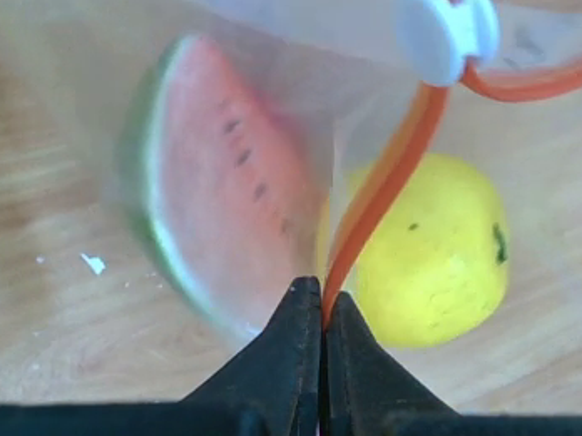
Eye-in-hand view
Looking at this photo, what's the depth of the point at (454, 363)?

Somewhere near 41.1 centimetres.

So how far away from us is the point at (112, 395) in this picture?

Its depth is about 36.9 centimetres.

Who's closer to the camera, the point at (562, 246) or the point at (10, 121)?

The point at (10, 121) is nearer the lens.

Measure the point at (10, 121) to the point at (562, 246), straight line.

It comes to 34.6 centimetres.

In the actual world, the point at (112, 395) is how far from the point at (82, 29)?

I get 20.3 centimetres.

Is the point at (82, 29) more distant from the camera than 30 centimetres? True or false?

True.

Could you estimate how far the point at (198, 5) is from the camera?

That's 37.6 centimetres.

